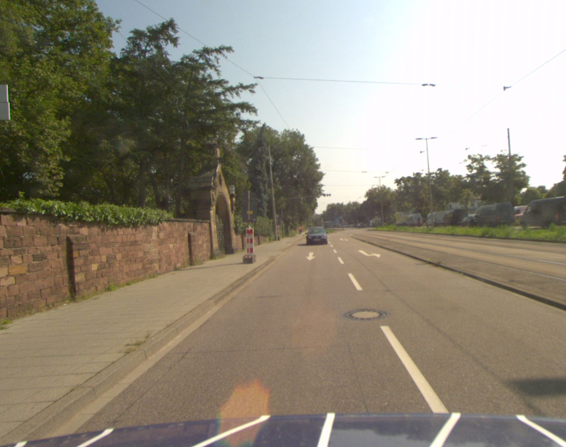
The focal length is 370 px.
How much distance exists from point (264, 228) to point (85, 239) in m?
24.8

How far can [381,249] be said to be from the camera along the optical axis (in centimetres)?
2210

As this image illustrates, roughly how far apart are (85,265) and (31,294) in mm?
1514

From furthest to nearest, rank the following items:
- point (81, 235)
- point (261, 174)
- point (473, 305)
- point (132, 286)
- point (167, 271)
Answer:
point (261, 174)
point (167, 271)
point (132, 286)
point (81, 235)
point (473, 305)

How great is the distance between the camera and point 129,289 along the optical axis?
1088cm

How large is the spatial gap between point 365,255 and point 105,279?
12.1m

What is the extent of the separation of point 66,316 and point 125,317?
145 centimetres

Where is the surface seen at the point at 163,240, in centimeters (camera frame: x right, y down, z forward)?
(-399, 61, 1352)

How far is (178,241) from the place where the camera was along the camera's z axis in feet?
48.8

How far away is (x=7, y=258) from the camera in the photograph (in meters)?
7.17

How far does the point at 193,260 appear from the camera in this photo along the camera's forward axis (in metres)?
15.9

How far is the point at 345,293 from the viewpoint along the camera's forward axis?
8563mm

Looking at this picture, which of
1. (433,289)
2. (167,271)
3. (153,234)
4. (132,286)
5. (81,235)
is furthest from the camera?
(167,271)

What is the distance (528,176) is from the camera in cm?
3875

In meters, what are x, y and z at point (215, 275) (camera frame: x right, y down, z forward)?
(-2.19, 1.77, 13.06)

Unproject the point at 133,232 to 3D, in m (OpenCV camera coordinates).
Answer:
(-4.26, 0.27, 11.53)

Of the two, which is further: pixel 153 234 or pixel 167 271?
pixel 167 271

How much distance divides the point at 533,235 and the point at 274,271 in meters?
13.8

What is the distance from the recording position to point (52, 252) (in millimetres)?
8233

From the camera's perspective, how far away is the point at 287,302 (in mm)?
8090

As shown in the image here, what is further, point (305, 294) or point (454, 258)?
point (454, 258)

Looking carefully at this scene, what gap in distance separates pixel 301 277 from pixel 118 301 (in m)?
5.09

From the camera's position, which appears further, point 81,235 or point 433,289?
point 81,235
